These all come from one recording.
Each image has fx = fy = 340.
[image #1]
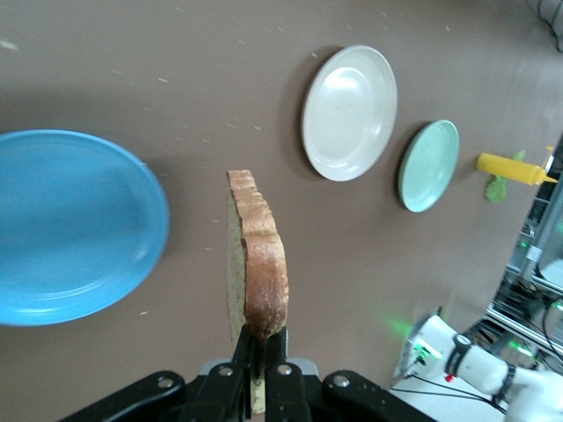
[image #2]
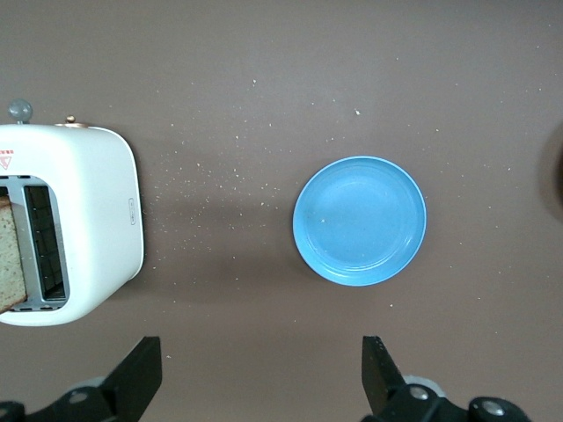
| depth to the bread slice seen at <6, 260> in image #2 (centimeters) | 34.5 |
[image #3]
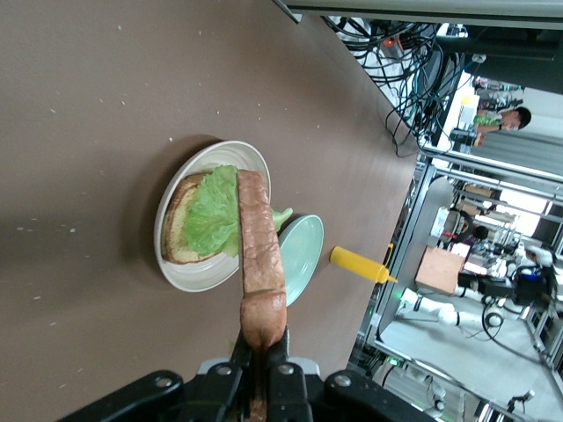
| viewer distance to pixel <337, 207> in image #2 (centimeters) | 51.6 |
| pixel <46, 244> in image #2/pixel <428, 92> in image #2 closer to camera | pixel <46, 244> in image #2 |
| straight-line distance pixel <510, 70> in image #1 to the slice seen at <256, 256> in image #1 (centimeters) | 99.0 |
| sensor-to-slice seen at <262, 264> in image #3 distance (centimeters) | 14.3 |
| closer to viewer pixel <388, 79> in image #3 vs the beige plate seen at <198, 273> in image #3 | beige plate seen at <198, 273> in image #3 |
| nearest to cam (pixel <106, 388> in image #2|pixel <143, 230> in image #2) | pixel <106, 388> in image #2 |
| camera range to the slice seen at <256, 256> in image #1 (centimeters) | 13.2 |
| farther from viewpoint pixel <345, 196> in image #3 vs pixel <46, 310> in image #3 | pixel <345, 196> in image #3 |
